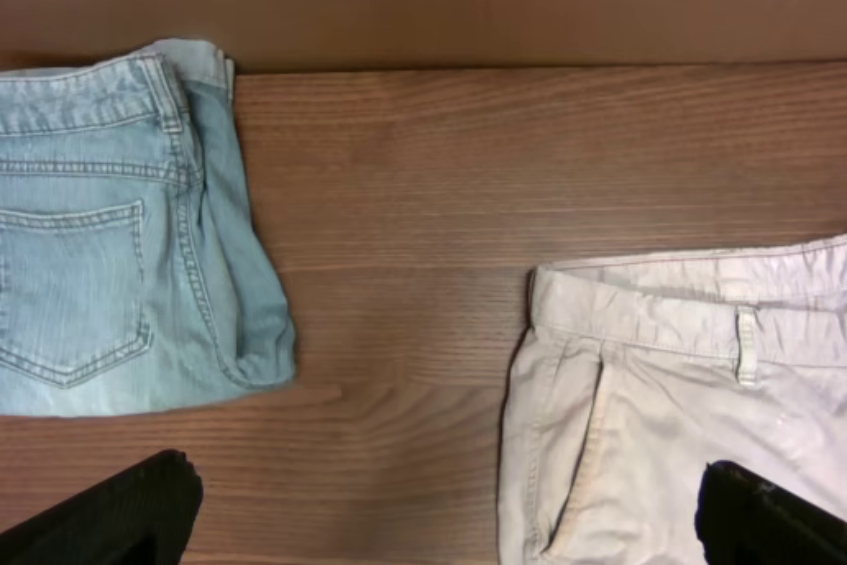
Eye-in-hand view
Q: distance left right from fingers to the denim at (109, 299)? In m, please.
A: 0.247 m left
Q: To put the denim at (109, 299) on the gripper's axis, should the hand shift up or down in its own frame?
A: down
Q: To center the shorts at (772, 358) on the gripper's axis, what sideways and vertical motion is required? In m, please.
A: 0.234 m right, 0.139 m down
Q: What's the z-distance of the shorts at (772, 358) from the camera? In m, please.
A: approximately 0.383 m
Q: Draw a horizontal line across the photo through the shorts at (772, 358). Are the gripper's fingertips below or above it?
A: below
